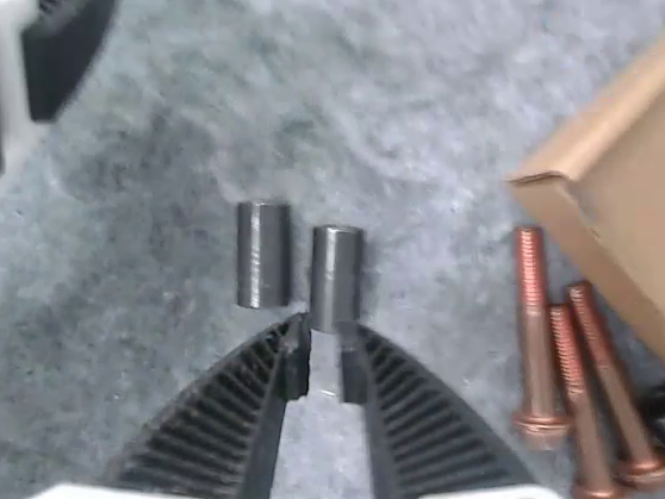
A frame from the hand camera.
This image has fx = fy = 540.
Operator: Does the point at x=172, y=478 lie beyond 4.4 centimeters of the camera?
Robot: yes
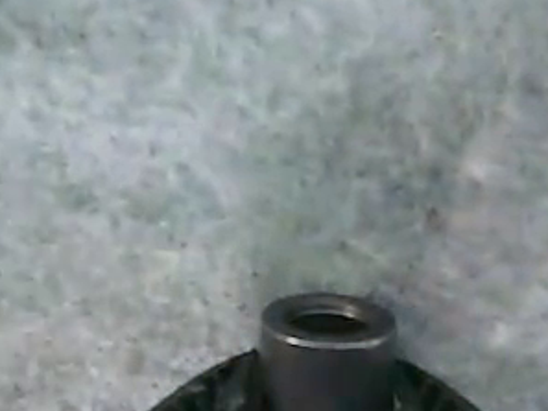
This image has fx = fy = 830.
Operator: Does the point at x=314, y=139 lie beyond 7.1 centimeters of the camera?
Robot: yes
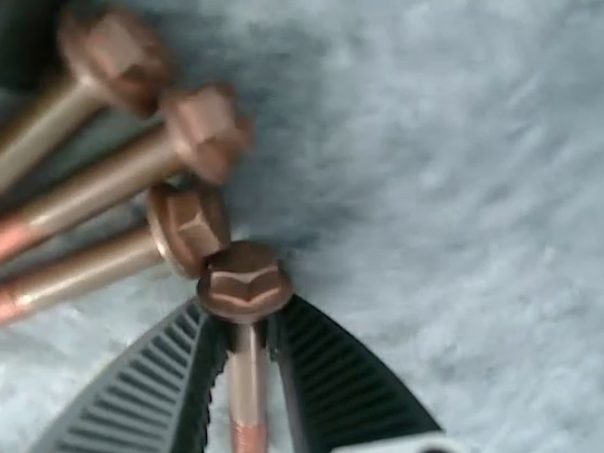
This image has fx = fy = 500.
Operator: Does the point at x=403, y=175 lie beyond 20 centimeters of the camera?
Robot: no
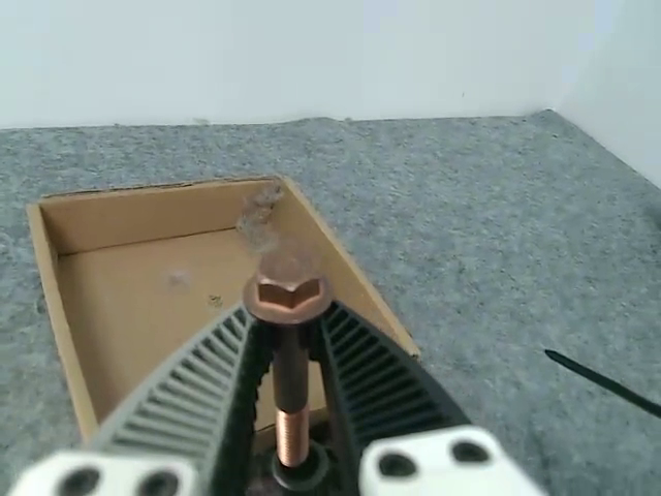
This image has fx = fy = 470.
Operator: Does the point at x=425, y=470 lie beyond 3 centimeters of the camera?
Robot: yes
